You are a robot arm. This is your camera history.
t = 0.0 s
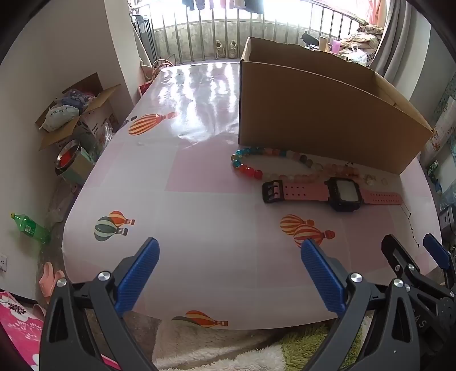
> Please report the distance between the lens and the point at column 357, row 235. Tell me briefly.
Around 15.8 centimetres.
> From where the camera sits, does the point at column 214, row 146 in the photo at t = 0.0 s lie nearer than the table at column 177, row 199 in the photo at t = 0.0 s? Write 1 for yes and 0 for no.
0
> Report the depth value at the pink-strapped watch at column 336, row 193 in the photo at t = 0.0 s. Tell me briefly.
Depth: 16.8 centimetres.
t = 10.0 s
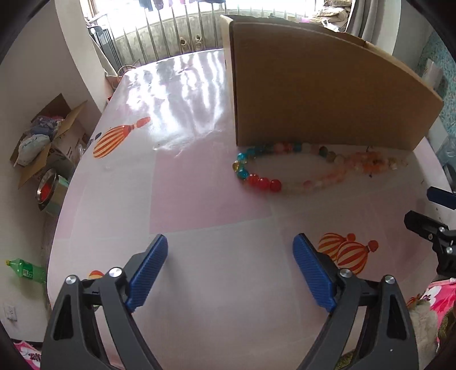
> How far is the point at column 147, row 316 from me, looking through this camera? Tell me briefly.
Maybe 9.2 centimetres.
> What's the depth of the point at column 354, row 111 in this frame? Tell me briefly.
Maybe 12.0 centimetres.
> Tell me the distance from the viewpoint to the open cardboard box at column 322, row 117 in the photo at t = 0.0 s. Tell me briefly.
Estimated at 16.6 centimetres.
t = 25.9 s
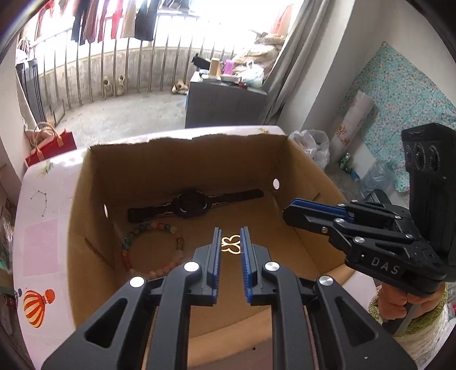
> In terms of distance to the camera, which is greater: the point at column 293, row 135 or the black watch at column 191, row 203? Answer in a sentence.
The point at column 293, row 135 is deeper.
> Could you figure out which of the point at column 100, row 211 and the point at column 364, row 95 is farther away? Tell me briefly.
Probably the point at column 364, row 95.
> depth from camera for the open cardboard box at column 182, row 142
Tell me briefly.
21.7 centimetres or so.
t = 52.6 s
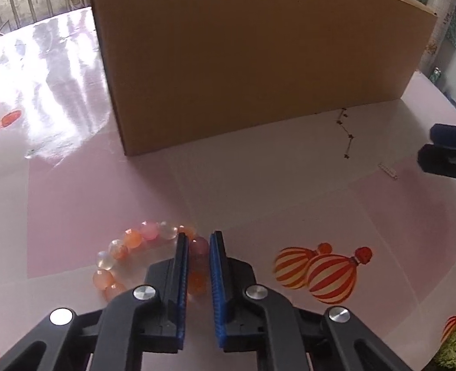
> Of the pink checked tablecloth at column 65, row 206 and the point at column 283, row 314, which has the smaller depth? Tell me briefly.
The point at column 283, row 314.
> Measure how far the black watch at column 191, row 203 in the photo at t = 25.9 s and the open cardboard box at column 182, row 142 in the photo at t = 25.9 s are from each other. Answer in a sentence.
I'd say 9.6 centimetres.
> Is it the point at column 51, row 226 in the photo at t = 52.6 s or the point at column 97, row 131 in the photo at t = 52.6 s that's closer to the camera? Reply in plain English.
Should be the point at column 51, row 226 in the photo at t = 52.6 s.
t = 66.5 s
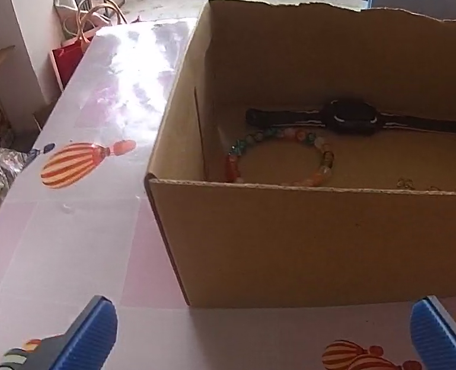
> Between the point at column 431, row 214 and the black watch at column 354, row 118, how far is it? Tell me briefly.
20.0 centimetres
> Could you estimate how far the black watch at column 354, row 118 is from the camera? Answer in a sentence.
The depth is 32.5 centimetres.
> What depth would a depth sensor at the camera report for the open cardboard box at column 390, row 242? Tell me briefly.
Approximately 15.9 centimetres.
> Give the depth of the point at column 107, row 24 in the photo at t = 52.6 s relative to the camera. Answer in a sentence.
It's 9.1 centimetres away.
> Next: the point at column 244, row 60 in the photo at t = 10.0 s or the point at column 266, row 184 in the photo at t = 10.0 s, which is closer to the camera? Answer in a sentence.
The point at column 244, row 60 in the photo at t = 10.0 s sits closer.
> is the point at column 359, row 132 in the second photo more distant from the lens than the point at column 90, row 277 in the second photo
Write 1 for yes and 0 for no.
1
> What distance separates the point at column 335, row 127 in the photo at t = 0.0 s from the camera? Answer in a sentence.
It's 17.5 centimetres away.
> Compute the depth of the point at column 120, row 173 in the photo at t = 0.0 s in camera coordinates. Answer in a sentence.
It's roughly 21.1 centimetres from the lens.
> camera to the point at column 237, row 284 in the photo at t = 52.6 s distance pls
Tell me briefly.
Around 8.6 centimetres.
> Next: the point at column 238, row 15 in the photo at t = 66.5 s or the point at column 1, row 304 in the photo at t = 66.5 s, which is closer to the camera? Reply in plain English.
Looks like the point at column 1, row 304 in the photo at t = 66.5 s.
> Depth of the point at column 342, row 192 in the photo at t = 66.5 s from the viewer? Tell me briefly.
Roughly 13.6 centimetres.
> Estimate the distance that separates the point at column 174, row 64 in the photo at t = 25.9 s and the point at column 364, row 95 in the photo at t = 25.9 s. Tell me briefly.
Around 206.3 centimetres.
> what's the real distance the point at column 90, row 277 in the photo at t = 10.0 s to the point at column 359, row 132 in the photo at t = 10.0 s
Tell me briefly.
approx 30.5 centimetres
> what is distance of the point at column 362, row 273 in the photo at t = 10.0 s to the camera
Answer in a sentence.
The depth is 9.5 centimetres.
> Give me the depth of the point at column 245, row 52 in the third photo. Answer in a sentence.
It's about 133.8 centimetres away.
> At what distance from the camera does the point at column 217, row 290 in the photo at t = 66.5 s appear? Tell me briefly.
20.1 centimetres.
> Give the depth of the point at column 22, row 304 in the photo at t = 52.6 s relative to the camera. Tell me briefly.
Approximately 9.9 centimetres.
